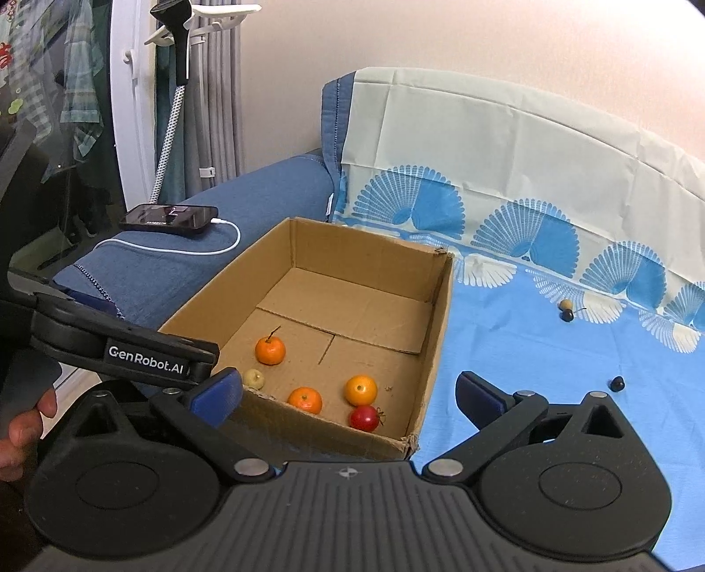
<question>The pale small fruit located at x=254, y=378 — depth in centimeters? Return JSON.</question>
<answer>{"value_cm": 37.4}</answer>
<question>If I'm looking through this camera, how far away is the surface at x=449, y=381 in centimeters? Return JSON.</question>
<answer>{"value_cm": 45.2}</answer>
<question>Which is further off, the dark fruit located at x=616, y=384 or the red fruit located at x=364, y=417? Return JSON.</question>
<answer>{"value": "dark fruit"}</answer>
<question>What's the camera's distance to the phone located at x=169, y=216 in centimeters? Return JSON.</question>
<answer>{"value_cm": 44.0}</answer>
<question>Along the viewing direction, how far away is the surface at x=174, y=270 in centimeters? Return JSON.</question>
<answer>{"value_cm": 39.0}</answer>
